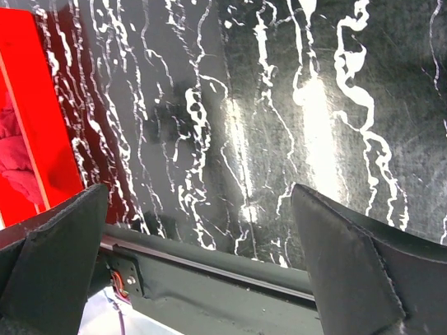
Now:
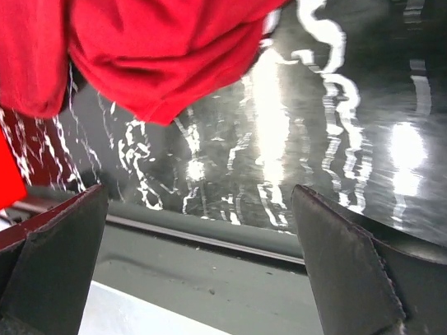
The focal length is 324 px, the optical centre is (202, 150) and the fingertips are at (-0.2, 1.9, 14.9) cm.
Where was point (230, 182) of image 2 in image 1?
[278, 226]
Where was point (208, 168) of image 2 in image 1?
[258, 213]
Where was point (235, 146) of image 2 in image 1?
[283, 193]
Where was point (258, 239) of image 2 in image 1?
[306, 283]
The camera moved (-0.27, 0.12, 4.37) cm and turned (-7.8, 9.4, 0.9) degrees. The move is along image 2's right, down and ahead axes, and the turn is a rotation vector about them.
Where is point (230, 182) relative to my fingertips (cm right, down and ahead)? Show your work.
Same point in image 1: (278, 226)
Lens distortion: small
With the camera's turn undone = (278, 226) rotated by (7.8, -9.4, -0.9) degrees = (223, 179)
Disparity in x = 223 - 230 = -7 px, too small to triangulate
Depth ≈ 30.9 cm
Right of the camera = (x - centre x) * depth / focal length = (230 - 202) * 30.9 / 324 = 2.7 cm
Down from the camera = (y - centre y) * depth / focal length = (182 - 150) * 30.9 / 324 = 3.1 cm
Offset = (right, down, depth) - fingertips = (2.7, 3.1, 30.9) - (-0.2, 1.9, 14.9) = (2.9, 1.2, 16.0) cm
Would closing now pinch that exact spot? no
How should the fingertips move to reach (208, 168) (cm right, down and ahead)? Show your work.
Same point in image 1: (258, 213)
Lens distortion: small
With the camera's turn undone = (258, 213) rotated by (7.8, -9.4, -0.9) degrees = (204, 167)
Disparity in x = 204 - 208 = -4 px, too small to triangulate
Depth ≈ 31.6 cm
Right of the camera = (x - centre x) * depth / focal length = (208 - 202) * 31.6 / 324 = 0.6 cm
Down from the camera = (y - centre y) * depth / focal length = (168 - 150) * 31.6 / 324 = 1.8 cm
Offset = (right, down, depth) - fingertips = (0.6, 1.8, 31.6) - (-0.2, 1.9, 14.9) = (0.8, -0.1, 16.7) cm
Would closing now pinch that exact spot? no
